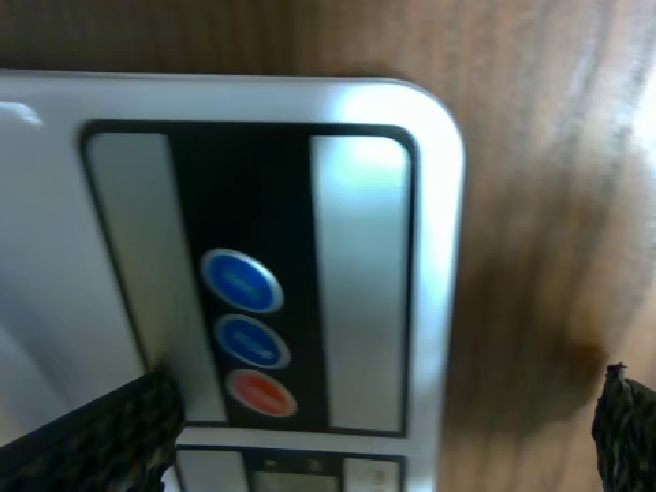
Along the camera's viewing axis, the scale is 7.6 cm out.
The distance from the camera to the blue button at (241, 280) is 8.1 cm.
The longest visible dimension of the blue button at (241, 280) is 1.6 cm.
